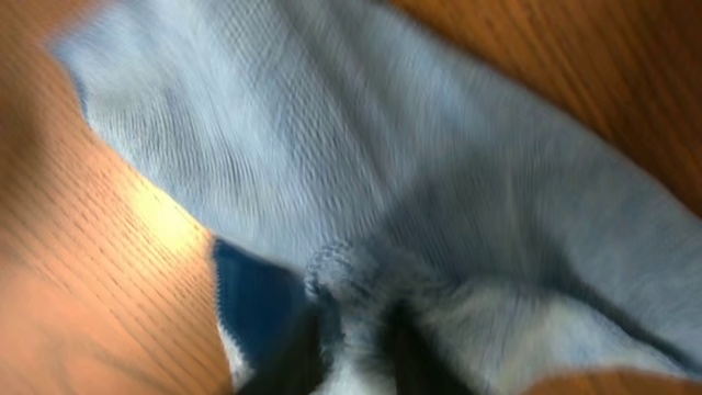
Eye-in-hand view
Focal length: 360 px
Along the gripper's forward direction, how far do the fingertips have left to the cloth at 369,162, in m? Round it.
Still 0.08 meters.
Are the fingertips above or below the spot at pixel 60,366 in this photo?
In the photo, the fingertips are above the spot at pixel 60,366.
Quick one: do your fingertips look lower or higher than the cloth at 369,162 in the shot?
In the shot, the fingertips appear lower than the cloth at 369,162.
